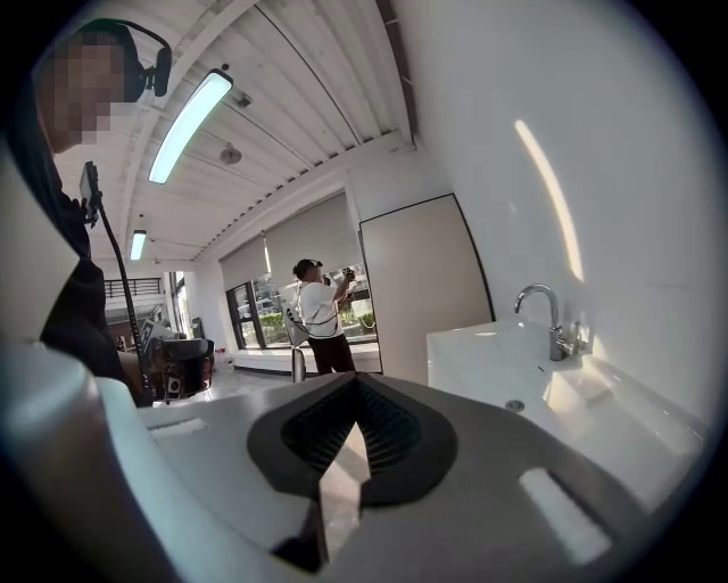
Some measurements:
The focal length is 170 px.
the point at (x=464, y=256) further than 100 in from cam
no

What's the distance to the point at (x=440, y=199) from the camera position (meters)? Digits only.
1.323

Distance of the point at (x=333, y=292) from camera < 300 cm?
yes

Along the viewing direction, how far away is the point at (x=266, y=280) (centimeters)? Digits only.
302.3

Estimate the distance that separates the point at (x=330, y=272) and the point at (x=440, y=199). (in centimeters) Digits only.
168.8

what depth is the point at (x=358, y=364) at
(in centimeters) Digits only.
213.3

